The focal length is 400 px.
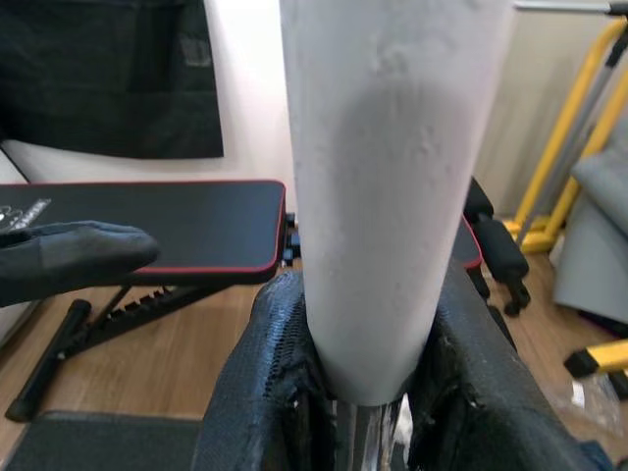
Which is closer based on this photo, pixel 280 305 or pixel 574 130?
pixel 280 305

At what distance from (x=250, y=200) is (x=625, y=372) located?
3.315ft

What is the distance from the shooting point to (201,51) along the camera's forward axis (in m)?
0.954

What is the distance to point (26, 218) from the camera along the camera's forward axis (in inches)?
31.43

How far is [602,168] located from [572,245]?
0.737 ft

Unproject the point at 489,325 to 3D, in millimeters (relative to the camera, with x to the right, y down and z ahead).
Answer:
(30, 16, 68)

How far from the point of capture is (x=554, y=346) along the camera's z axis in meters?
1.077

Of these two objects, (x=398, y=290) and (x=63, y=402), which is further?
(x=63, y=402)

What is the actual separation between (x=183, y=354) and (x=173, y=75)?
717mm

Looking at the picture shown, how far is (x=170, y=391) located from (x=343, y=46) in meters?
1.075

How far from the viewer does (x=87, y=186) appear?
2.844ft

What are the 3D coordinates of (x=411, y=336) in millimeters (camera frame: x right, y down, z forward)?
(16, 17, 63)

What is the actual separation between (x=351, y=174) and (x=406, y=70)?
0.014 m

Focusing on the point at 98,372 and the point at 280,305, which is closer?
the point at 280,305

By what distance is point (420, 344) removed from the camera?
6.7 centimetres

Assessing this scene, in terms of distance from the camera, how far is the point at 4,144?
108.1 centimetres

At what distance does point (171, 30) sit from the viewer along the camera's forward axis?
36.41 inches

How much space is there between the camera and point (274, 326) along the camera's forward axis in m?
0.069

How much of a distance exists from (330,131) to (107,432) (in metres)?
1.055

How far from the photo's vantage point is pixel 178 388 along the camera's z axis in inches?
38.45

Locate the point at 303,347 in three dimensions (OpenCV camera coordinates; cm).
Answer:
(-0.2, 1.9, 6.6)
